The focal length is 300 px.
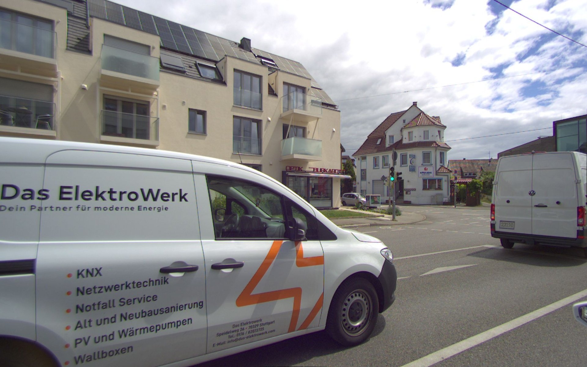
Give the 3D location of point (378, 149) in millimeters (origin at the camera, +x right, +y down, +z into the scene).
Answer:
(12237, -5182, 44812)

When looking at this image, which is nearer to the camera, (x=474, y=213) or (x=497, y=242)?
(x=497, y=242)

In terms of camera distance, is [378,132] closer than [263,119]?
No

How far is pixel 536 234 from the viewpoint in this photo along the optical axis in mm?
7229

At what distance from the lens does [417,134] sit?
40601 mm

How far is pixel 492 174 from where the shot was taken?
8074 millimetres

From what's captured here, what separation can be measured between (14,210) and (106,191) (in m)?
0.46

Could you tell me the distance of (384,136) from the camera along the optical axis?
45.2 meters

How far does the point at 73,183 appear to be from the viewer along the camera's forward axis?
1.90 m

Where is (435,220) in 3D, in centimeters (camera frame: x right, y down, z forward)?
(800, 195, 1728)

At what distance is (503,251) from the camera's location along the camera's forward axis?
775 cm

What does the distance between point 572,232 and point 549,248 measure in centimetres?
191

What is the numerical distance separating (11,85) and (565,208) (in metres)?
19.2

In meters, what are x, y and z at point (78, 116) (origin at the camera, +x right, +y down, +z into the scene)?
(-9.83, -3.01, 13.60)

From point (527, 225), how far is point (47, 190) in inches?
359

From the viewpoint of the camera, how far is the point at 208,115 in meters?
17.2

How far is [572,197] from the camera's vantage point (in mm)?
6768

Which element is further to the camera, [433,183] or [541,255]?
[433,183]

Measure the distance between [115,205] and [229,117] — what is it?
1672 centimetres

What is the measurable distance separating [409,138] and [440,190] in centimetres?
789

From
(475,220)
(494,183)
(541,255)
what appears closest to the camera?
(541,255)

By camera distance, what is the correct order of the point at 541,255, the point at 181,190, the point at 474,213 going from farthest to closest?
the point at 474,213
the point at 541,255
the point at 181,190

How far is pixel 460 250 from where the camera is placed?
814 centimetres
